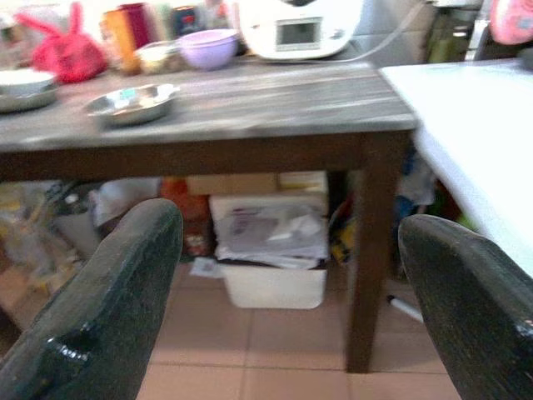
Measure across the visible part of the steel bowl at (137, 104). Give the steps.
True size ≈ 14.1 cm
Opposite edges: (87, 112), (173, 100)
Size in the image = √((173 - 87)² + (112 - 100)²) = 87 px
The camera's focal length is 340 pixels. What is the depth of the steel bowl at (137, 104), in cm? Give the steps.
Distance from the camera = focal length × true size / size in the image = 340 × 14.1 / 87 = 55.1 cm
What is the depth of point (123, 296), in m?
0.06
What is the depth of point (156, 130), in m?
0.52
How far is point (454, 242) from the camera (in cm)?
7.9
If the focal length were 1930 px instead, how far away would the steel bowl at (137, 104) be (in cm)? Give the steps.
Distance from the camera = focal length × true size / size in the image = 1930 × 14.1 / 87 = 312.8 cm
